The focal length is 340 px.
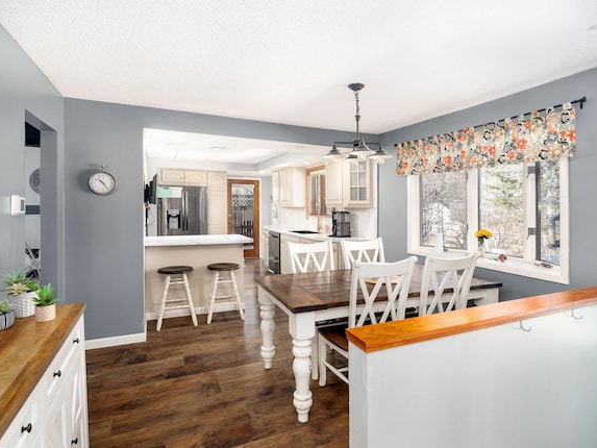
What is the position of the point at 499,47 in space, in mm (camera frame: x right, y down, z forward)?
(1293, -1135, 2163)

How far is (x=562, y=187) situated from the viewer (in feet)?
8.69

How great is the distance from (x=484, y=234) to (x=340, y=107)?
6.22ft

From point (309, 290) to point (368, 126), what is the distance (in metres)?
2.60

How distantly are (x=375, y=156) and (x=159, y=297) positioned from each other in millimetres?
3049

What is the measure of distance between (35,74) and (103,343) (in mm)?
2416

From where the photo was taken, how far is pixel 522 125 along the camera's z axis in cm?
284

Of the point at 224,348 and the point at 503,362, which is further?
the point at 224,348

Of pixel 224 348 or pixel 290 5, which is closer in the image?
pixel 290 5

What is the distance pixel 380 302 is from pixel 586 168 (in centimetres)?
185

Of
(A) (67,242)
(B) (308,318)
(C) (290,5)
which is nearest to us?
(C) (290,5)

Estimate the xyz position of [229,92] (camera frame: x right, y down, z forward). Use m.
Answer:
(-0.61, -1.17, 3.02)

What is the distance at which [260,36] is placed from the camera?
2033mm

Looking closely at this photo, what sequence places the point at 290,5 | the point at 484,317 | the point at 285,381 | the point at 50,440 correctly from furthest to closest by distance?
the point at 285,381
the point at 290,5
the point at 484,317
the point at 50,440

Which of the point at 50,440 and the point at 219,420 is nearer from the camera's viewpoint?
the point at 50,440

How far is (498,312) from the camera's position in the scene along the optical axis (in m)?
1.51

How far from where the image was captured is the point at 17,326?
142 centimetres

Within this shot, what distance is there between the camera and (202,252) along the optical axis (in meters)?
4.39

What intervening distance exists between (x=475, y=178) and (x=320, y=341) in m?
2.30

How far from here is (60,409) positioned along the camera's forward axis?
4.45 feet

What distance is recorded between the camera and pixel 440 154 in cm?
364

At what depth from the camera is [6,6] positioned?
1.76 meters

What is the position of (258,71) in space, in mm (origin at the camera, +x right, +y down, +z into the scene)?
(-296, -1148, 2557)
